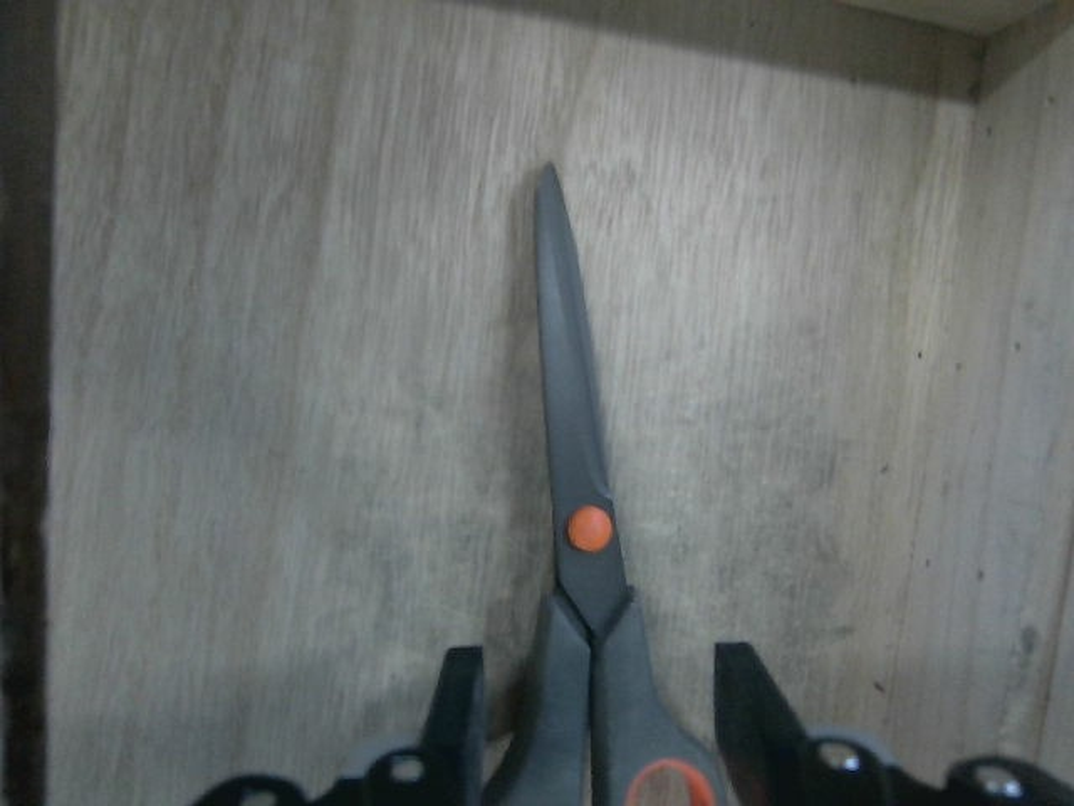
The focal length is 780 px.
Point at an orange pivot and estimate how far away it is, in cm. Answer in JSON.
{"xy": [591, 529], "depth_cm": 17.3}
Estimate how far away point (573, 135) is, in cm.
17.5
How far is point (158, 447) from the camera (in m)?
0.17
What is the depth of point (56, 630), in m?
0.17
